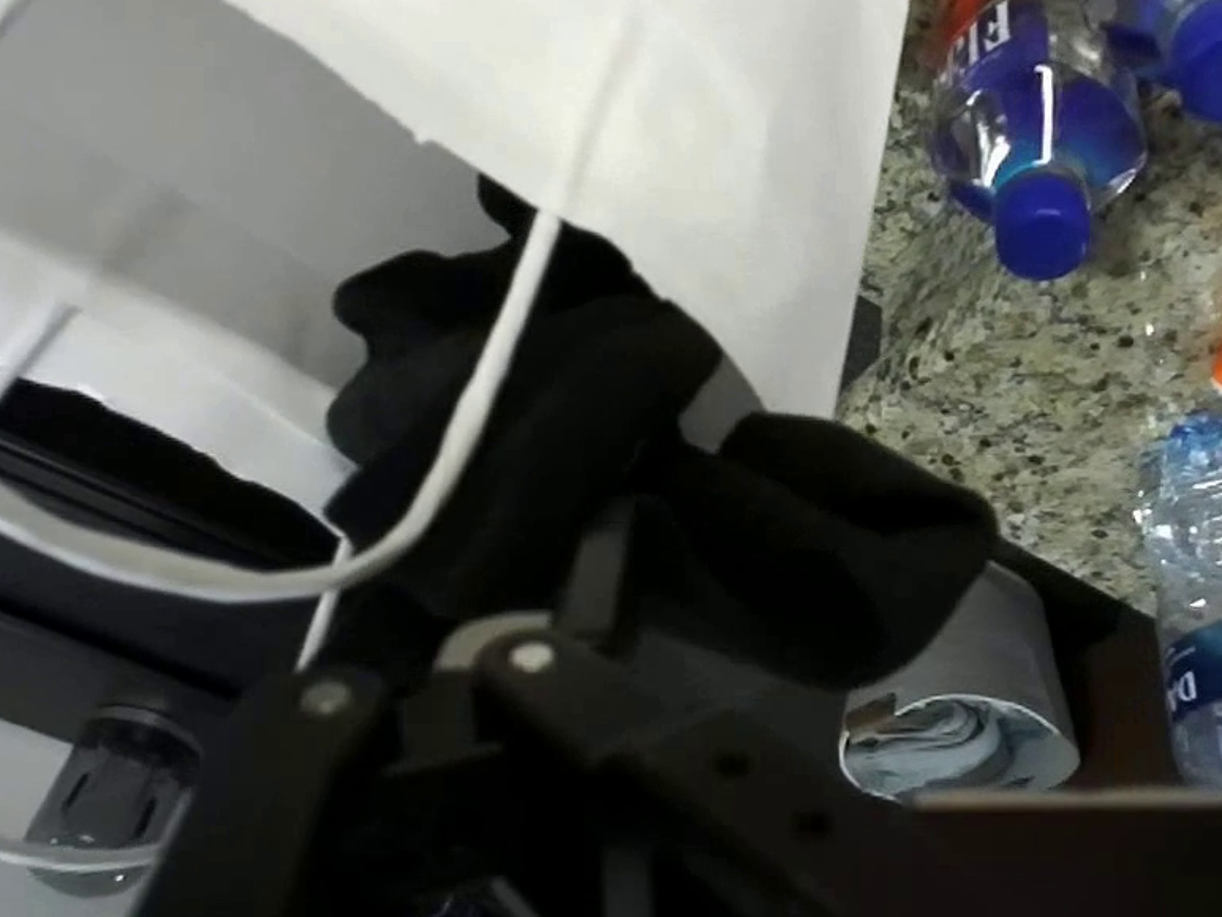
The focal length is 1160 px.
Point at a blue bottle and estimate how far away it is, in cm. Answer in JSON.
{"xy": [1040, 150], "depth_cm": 38.4}
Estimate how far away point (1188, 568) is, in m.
0.471
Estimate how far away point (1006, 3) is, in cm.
41.6
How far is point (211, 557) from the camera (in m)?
1.135
